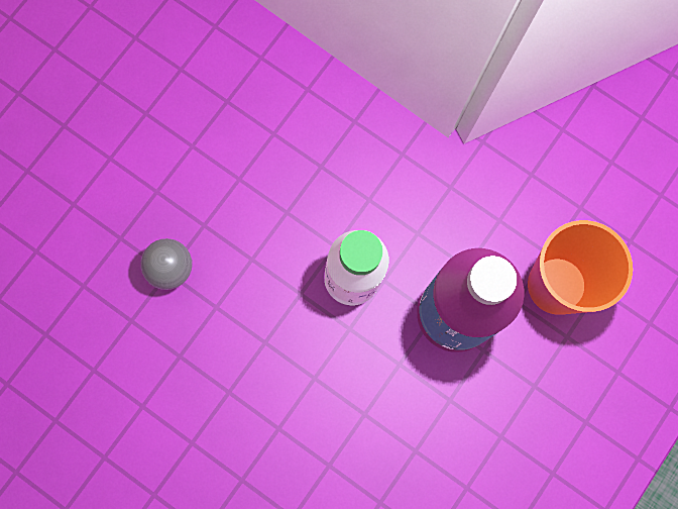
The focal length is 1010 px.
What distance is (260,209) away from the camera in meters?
0.816

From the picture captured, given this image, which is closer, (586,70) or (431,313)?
(431,313)

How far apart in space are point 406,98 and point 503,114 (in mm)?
80

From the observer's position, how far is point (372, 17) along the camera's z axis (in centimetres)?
73.7

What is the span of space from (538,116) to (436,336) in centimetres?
21.3

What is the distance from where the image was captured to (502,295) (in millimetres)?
659

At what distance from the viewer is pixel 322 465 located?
776 millimetres

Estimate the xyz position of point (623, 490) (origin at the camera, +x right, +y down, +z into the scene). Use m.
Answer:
(0.218, 0.181, 0.785)

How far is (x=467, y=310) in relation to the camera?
0.685m

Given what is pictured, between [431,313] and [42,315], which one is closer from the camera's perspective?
[431,313]

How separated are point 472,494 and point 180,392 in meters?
0.238

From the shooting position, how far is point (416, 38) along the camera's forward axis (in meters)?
0.721

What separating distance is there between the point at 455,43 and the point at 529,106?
15.1 cm

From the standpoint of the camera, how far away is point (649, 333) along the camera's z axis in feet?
2.664

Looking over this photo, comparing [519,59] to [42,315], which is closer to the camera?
[519,59]

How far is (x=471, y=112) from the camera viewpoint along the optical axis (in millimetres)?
783

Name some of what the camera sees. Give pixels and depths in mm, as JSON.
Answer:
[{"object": "bottle", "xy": [355, 267], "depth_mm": 708}, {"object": "ball", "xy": [165, 264], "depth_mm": 762}, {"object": "cup", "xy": [580, 270], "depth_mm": 813}]

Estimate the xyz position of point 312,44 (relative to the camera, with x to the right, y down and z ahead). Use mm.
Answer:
(-22, -176, 848)
